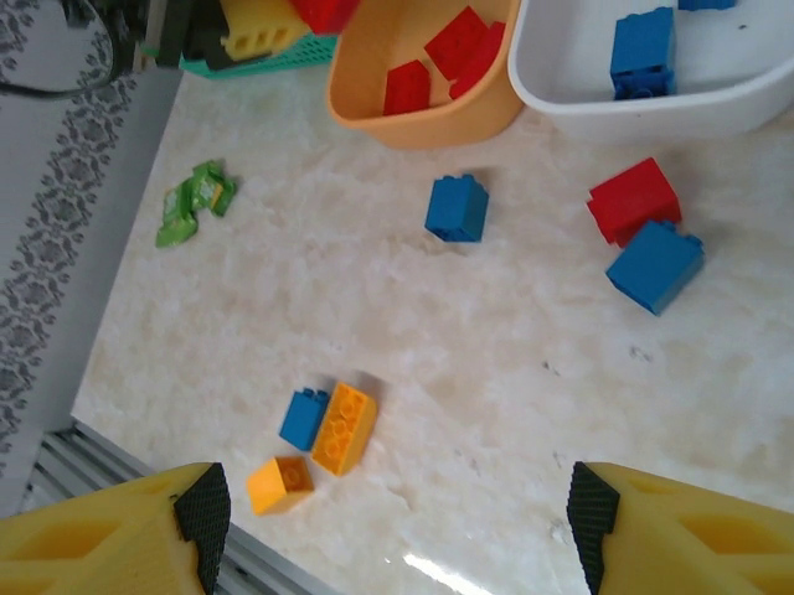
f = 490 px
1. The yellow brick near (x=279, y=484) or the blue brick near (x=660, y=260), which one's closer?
blue brick
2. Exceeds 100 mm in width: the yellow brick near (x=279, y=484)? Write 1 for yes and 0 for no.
0
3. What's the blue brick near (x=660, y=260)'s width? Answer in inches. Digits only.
1.5
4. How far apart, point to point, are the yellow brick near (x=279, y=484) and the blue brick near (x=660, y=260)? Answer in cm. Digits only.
30.5
